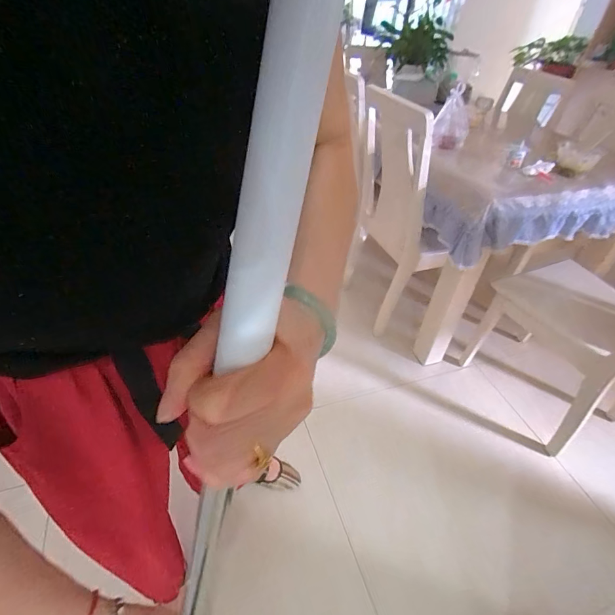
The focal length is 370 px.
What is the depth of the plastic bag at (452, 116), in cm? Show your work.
Edges: (459, 82), (452, 150)
Physical span ≈ 24.2 cm
Apparent span = √((459 − 452)² + (150 − 82)²) = 68 px
Distance = focal length × physical span ÷ apparent span = 370 × 24.2 ÷ 68 = 131.7 cm
